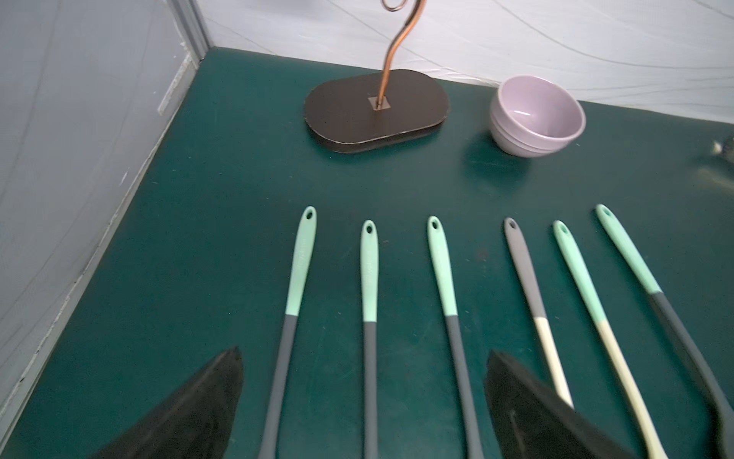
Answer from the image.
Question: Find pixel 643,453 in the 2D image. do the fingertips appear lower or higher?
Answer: Higher.

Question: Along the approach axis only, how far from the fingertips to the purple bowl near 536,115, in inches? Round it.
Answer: Approx. 13 inches.

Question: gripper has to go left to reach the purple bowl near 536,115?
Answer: nope

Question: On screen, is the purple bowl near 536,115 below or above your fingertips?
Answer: Above.

